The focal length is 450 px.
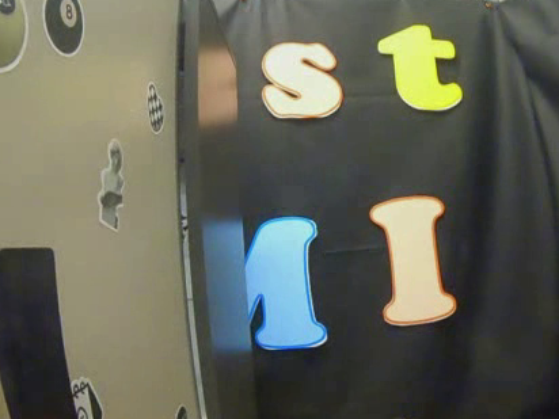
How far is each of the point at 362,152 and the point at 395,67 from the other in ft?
0.846

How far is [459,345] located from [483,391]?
129 millimetres

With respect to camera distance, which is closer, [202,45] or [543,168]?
[202,45]

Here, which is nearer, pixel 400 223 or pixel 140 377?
pixel 140 377

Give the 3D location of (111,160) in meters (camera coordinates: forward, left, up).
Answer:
(0.252, 0.103, 0.036)

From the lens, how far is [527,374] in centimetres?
71.3

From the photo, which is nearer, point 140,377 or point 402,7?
point 140,377

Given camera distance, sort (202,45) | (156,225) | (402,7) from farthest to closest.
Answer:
1. (402,7)
2. (202,45)
3. (156,225)

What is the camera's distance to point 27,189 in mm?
163

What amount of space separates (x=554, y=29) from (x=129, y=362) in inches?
40.07

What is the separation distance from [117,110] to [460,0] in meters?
1.050

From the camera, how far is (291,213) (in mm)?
847

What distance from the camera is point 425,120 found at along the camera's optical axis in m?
0.875

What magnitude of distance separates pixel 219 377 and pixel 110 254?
8.38 inches

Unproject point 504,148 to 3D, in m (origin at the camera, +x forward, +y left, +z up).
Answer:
(0.818, -0.469, 0.155)

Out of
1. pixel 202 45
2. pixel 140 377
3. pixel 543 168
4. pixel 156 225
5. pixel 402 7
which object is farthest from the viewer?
pixel 402 7

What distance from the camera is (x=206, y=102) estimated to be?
1.445 feet

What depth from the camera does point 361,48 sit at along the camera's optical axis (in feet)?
3.067

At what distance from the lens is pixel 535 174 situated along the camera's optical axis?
77.0 centimetres

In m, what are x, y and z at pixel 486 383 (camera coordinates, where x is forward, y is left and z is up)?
(0.741, -0.423, -0.391)

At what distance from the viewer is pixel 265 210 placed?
84.9 centimetres

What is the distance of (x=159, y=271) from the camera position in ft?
1.039

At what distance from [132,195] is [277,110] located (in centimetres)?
66.6
